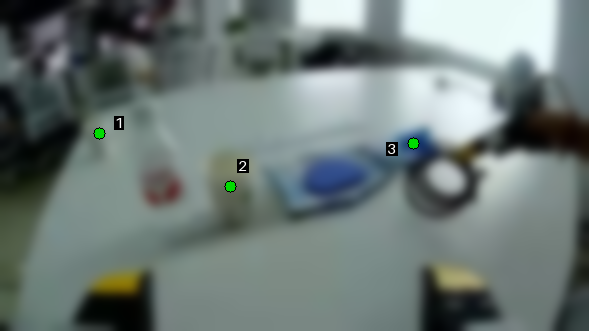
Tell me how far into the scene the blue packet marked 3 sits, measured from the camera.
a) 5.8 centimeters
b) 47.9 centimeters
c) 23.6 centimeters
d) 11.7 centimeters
b) 47.9 centimeters

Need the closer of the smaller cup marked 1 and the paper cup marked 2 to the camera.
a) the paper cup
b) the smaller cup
a) the paper cup

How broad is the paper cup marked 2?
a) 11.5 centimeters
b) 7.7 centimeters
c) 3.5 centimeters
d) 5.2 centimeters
d) 5.2 centimeters

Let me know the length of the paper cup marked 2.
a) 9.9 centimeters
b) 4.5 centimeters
a) 9.9 centimeters

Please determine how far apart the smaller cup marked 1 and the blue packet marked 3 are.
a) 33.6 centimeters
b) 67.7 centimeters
b) 67.7 centimeters

